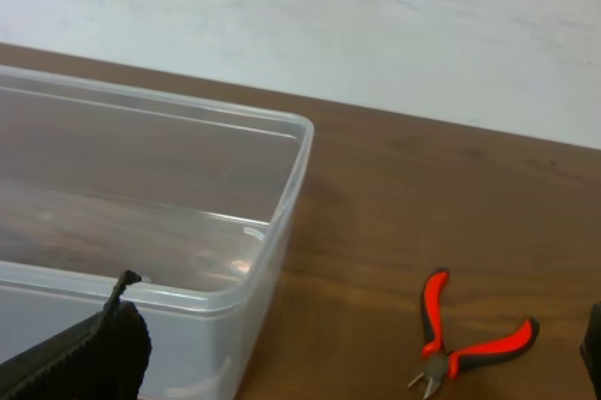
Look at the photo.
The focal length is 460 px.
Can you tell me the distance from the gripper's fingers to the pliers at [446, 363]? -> 22.1 cm.
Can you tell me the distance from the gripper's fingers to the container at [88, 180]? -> 35.7 cm.
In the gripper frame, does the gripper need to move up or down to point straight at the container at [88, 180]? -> Down.
